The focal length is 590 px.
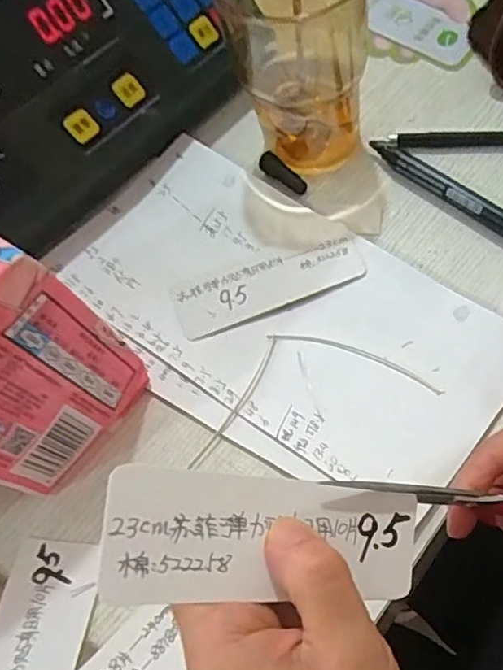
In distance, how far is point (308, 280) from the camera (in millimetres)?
367

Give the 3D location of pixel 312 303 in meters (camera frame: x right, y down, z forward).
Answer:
(0.040, -0.015, 0.359)

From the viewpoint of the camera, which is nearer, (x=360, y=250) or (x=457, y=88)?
(x=360, y=250)

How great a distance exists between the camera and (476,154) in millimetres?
403

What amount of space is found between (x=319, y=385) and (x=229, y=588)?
0.16 m

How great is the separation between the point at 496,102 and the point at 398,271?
168mm

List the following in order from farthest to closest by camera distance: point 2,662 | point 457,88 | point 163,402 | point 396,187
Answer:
point 457,88 > point 396,187 > point 163,402 > point 2,662

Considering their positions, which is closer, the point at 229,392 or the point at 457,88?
the point at 229,392

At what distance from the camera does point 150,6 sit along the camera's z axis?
0.43m

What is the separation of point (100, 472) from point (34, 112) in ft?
0.67

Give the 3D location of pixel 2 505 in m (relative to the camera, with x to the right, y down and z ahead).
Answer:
(-0.122, 0.093, 0.334)

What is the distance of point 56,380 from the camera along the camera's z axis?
0.993 feet

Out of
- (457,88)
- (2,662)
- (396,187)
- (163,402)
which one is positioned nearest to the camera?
(2,662)

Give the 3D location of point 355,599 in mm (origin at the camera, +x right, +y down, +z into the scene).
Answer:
(33, 85, 173)

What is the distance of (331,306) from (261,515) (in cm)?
18.0

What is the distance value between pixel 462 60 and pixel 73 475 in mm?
391

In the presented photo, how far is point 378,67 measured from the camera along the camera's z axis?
1.532 ft

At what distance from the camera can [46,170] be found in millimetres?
398

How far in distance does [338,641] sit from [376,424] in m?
0.16

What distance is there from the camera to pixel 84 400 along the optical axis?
0.32 metres

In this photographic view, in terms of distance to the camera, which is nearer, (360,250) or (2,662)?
(2,662)

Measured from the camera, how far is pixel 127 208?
42.8 centimetres

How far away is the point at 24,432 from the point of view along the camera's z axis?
11.73 inches
